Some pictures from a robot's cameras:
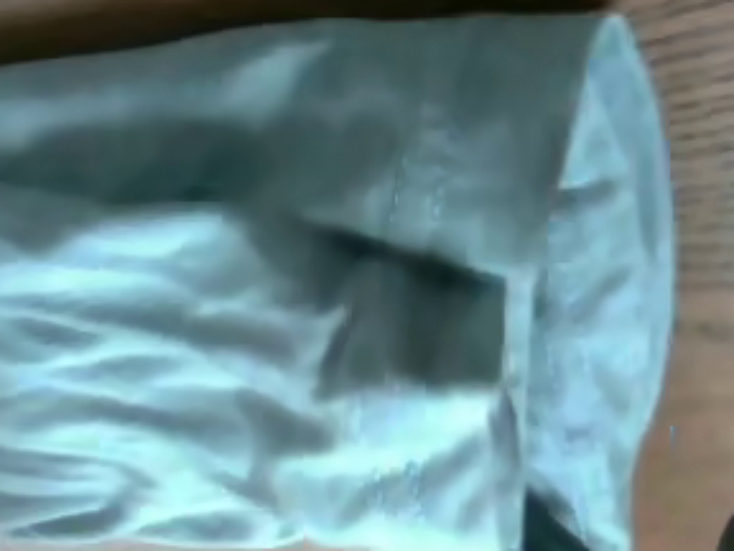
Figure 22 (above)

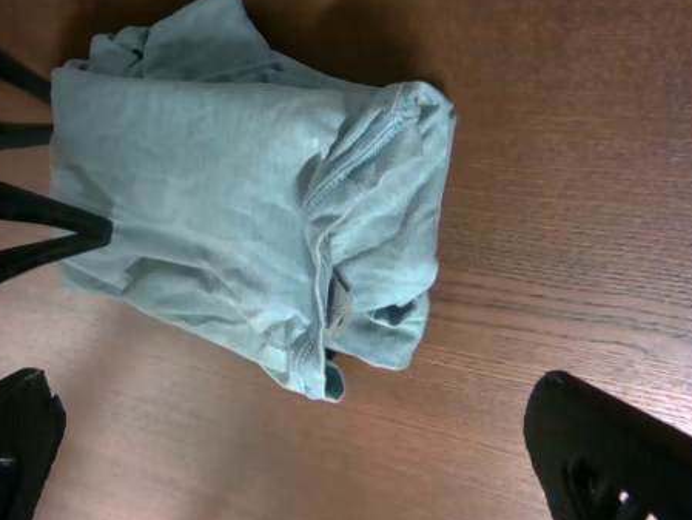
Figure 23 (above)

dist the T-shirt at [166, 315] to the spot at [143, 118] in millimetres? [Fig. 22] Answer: 33 mm
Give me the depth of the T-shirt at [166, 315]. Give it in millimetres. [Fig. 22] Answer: 141 mm
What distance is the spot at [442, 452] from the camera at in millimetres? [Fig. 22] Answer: 133 mm
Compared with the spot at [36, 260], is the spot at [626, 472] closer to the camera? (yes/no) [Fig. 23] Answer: Yes
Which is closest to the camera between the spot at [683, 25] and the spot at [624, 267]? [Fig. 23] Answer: The spot at [683, 25]
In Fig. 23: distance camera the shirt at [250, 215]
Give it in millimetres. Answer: 224 mm
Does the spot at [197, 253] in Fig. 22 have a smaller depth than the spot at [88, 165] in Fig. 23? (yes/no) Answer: Yes
